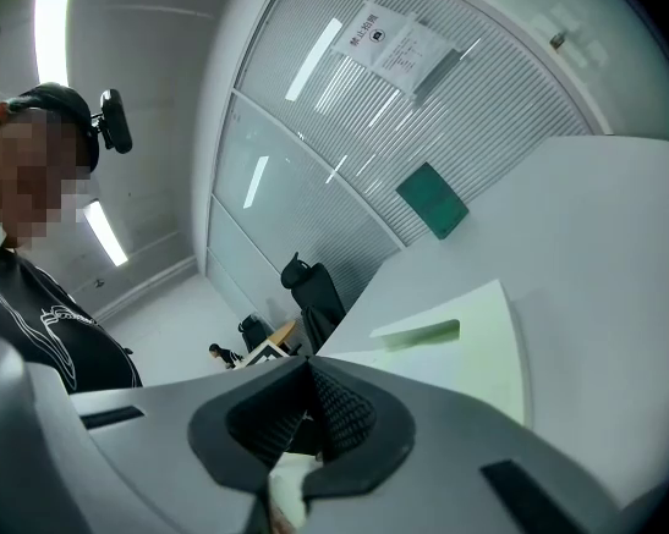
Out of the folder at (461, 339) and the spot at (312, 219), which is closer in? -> the folder at (461, 339)
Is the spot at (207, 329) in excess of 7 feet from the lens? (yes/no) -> yes
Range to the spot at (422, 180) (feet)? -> roughly 2.1 feet
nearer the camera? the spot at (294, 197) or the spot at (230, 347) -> the spot at (294, 197)
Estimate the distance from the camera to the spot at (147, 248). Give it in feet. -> roughly 7.9 feet
